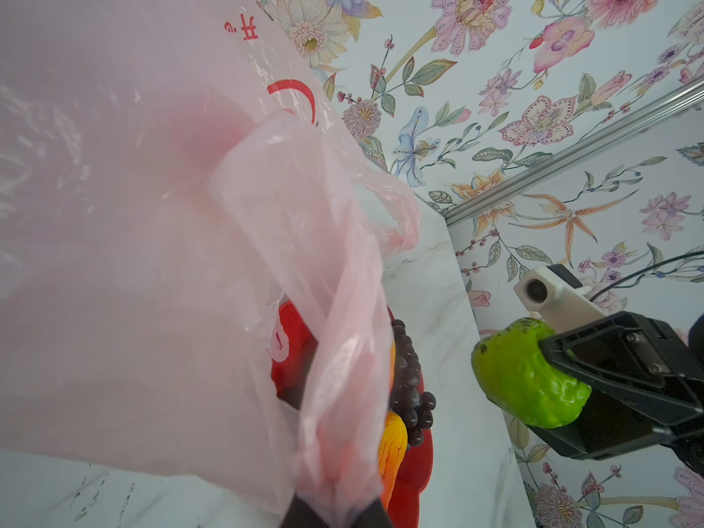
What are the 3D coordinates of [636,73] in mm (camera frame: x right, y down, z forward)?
(577, -363, 630)

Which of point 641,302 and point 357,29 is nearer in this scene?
point 357,29

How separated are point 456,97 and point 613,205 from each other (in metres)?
0.446

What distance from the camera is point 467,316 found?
2.479 feet

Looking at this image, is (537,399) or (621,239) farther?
(621,239)

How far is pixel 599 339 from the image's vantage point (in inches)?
8.41

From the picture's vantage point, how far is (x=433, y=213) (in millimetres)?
849

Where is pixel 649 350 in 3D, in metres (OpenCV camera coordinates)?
(0.191, 0.051, 0.203)

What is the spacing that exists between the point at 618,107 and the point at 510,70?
12.09 inches

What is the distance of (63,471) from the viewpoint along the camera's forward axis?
17.0 centimetres

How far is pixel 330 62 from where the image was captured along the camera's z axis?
0.519m

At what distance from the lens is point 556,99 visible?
2.171ft

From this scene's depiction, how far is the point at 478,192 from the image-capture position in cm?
90.5

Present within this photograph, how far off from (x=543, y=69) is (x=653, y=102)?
0.307 m

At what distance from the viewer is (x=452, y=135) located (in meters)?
0.713

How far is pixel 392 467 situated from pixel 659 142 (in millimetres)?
884

